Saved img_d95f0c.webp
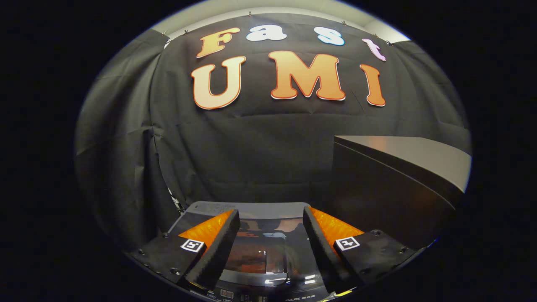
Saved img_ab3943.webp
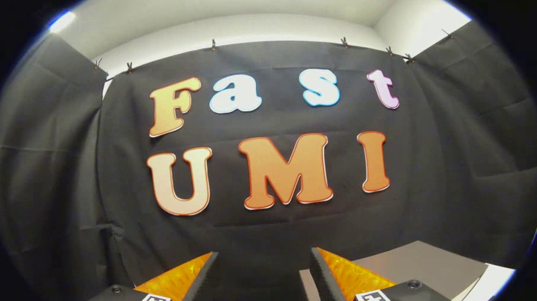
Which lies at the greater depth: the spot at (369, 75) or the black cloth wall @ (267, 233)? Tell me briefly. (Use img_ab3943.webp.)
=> The spot at (369, 75), it's more distant.
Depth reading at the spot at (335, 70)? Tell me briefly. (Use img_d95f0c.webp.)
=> 55.4 centimetres.
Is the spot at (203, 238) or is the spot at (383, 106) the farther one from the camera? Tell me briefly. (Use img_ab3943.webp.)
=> That would be the spot at (383, 106).
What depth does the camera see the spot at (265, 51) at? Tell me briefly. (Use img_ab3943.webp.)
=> About 111.8 centimetres from the camera.
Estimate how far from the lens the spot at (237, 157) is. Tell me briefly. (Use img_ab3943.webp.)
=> That's 83.7 centimetres.
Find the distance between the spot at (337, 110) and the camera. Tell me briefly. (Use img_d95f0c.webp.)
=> About 61.2 centimetres.
